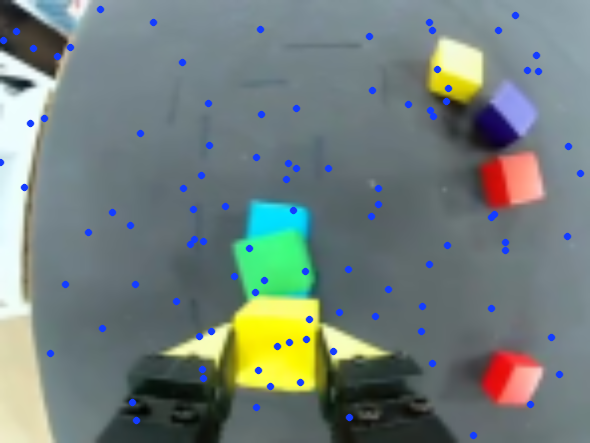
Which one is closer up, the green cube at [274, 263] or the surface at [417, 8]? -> Going with the green cube at [274, 263].
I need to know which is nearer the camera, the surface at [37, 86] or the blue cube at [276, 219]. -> The blue cube at [276, 219] is in front.
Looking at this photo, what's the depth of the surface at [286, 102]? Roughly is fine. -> 21 centimetres, roughly.
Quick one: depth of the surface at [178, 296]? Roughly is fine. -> Close to 21 centimetres.
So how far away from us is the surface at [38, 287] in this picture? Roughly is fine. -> About 23 centimetres from the camera.
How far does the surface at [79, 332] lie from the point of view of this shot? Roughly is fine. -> Looks like 22 centimetres.
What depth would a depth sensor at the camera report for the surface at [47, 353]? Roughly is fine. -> 23 centimetres or so.
